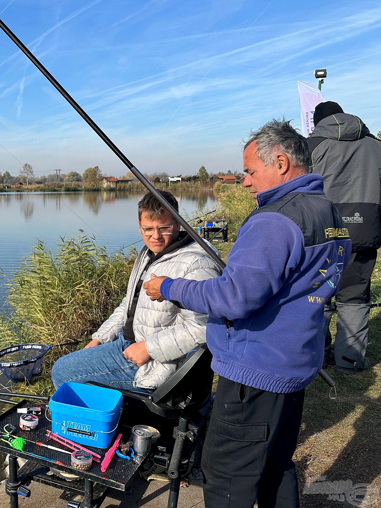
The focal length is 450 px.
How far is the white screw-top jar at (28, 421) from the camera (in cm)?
193.6
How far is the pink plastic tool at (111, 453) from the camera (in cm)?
178.2
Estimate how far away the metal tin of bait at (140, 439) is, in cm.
185.3
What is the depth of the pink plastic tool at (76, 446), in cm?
183.3
